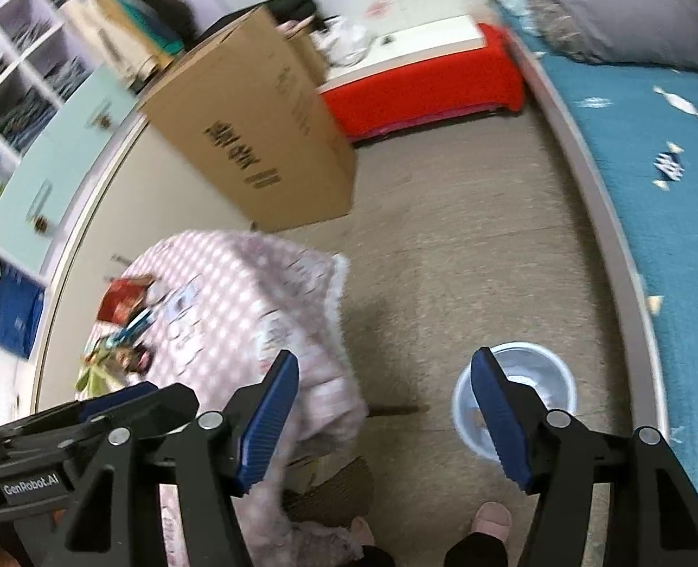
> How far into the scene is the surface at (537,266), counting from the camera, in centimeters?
Roughly 88.8 centimeters from the viewpoint.
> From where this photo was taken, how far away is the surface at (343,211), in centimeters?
About 130.3 centimeters from the camera.
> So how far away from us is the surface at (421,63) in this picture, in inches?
Approximately 39.8 inches.
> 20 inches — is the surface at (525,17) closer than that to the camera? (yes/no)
No.
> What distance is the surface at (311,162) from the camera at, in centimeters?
Around 109.8 centimeters.
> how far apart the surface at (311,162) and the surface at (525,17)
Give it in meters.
Estimated: 0.955 meters.
